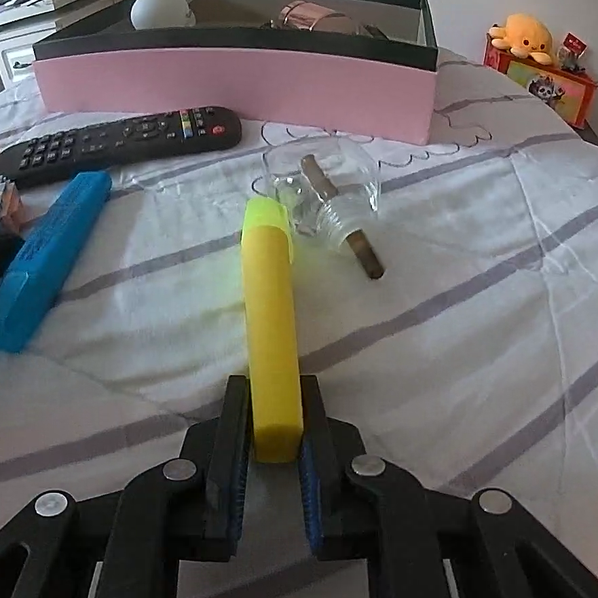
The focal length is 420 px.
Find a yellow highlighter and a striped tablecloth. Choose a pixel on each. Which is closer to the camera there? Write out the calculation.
Yellow highlighter: at (271, 309), depth: about 11.2 cm
Striped tablecloth: at (481, 295), depth: about 14.3 cm
Depths: 11.2 < 14.3
Answer: yellow highlighter
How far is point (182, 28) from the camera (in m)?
0.21
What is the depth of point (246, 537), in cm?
9.3
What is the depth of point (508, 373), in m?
0.12
